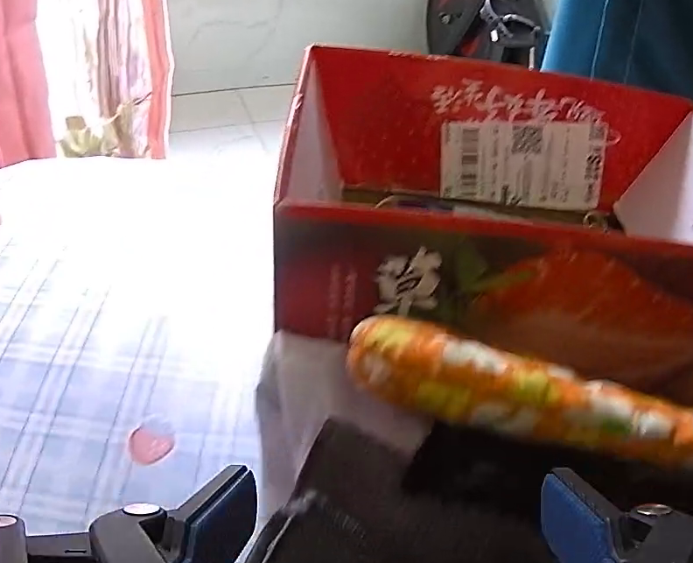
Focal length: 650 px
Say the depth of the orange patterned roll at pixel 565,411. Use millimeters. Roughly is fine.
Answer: roughly 213 mm
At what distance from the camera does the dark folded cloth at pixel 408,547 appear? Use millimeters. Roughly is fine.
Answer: roughly 229 mm
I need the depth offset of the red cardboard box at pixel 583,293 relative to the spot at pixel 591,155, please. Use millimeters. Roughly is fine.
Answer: roughly -194 mm
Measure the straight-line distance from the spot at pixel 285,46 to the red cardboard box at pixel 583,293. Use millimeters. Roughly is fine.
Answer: roughly 1913 mm
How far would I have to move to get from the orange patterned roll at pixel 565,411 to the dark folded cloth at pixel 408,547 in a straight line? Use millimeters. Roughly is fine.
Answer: roughly 77 mm
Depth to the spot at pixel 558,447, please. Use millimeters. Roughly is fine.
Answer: roughly 218 mm
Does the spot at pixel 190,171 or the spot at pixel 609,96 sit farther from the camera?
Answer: the spot at pixel 190,171
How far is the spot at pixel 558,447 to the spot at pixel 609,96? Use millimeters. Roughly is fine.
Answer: roughly 336 mm
